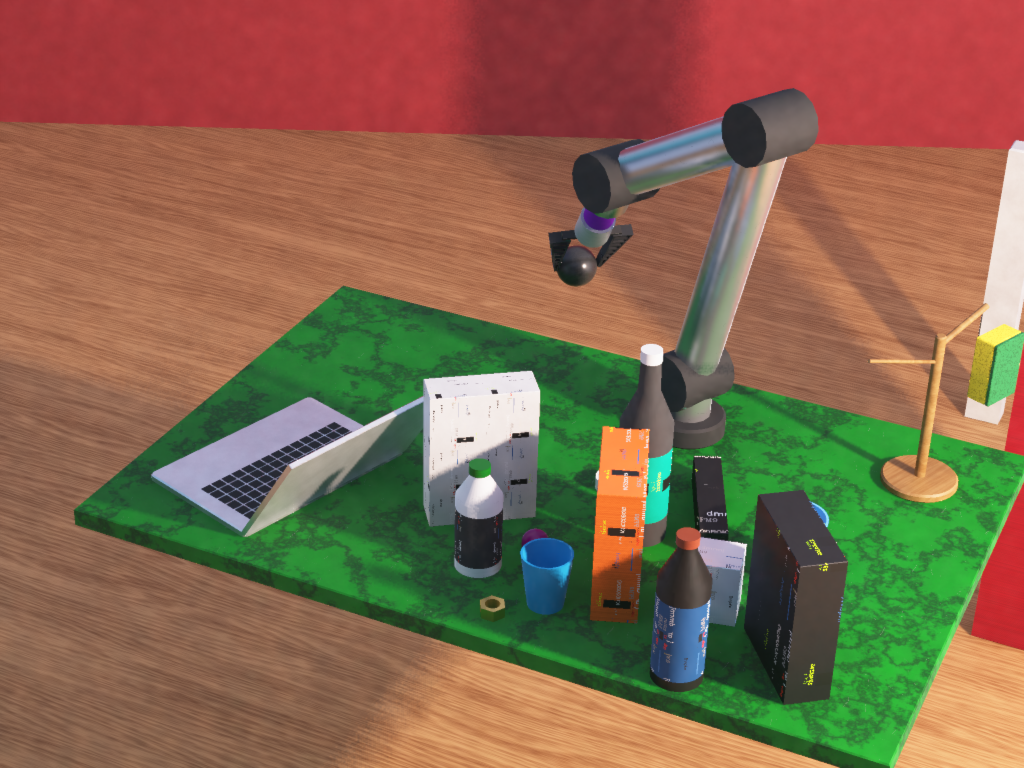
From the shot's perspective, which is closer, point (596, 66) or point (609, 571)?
point (609, 571)

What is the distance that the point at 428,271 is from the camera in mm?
5204

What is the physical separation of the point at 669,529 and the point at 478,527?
1.029 ft

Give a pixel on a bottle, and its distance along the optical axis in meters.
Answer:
(681, 616), 2.442 meters

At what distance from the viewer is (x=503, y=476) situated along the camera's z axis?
2.787m

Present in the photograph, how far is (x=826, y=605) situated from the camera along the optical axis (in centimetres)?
241.6

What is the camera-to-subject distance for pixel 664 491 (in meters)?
2.744

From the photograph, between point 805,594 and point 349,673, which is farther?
point 349,673

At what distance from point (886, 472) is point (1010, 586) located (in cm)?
99.8

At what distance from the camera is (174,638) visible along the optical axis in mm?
3834

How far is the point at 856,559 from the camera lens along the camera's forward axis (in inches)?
108.82

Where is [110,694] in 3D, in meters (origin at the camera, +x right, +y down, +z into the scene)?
(-0.755, 0.584, 3.684)

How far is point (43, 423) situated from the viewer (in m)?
4.503

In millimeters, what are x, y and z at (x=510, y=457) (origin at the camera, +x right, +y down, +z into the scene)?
(-2, 104, 2773)

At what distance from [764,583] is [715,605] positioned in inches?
4.56

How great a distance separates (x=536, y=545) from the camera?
264.4cm

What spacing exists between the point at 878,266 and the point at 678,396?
2472 mm

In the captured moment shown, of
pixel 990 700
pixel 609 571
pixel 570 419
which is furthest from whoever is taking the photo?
pixel 990 700
